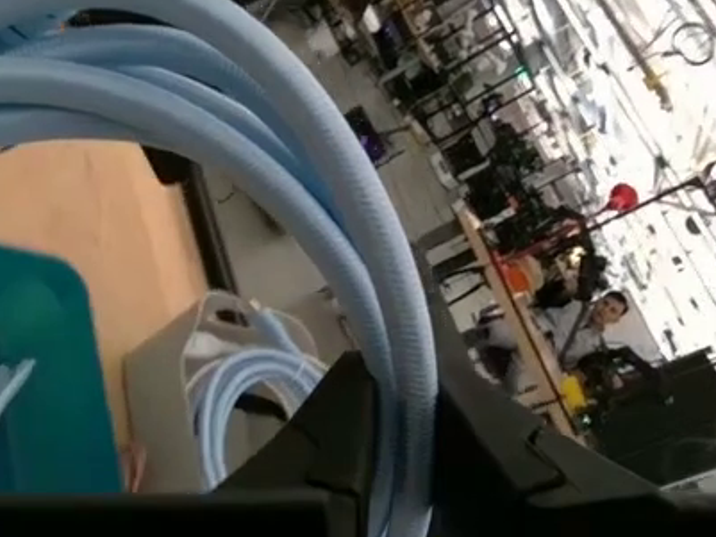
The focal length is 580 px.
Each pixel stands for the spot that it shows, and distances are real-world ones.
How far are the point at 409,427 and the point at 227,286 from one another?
1.501 feet

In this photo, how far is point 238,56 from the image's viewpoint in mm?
81

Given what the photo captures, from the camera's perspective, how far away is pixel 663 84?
3979 millimetres

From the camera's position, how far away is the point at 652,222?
364.3 cm

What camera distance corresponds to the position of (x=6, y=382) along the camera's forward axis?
0.281 m

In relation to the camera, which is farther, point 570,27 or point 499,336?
point 570,27

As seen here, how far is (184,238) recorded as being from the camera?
53.0 cm

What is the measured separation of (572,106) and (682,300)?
165.3 centimetres

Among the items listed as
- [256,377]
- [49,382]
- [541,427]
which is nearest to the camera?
[541,427]

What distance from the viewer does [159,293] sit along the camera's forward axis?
463mm

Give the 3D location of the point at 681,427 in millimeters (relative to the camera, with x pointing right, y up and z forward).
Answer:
(1536, -758, 2780)

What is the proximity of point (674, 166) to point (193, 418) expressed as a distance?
14.156 ft

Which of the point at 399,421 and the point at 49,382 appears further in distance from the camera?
the point at 49,382

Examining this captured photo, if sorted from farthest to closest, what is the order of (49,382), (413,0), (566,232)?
(413,0)
(566,232)
(49,382)

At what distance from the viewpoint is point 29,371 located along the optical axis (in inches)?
11.14

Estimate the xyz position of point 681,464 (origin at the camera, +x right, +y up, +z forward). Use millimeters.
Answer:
(1507, -919, 2723)

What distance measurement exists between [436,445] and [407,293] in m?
0.023

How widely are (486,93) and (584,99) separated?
0.763 m

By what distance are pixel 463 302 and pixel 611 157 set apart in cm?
177.1

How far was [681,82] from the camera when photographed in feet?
12.838

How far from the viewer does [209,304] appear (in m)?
0.383

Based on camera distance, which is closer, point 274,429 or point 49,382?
point 49,382

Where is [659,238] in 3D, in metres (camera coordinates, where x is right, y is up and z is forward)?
(1.856, 0.186, 3.612)
